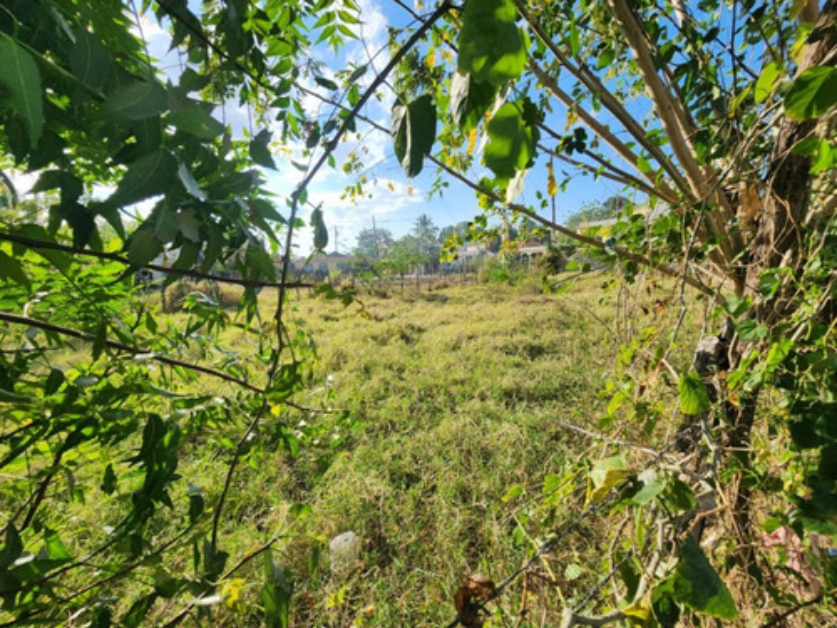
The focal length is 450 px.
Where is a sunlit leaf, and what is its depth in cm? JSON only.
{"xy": [414, 133], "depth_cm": 50.4}
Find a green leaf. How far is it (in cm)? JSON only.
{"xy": [702, 585], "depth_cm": 51.1}
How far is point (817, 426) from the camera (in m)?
0.654
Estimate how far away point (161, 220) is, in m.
0.491
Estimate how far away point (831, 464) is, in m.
0.612
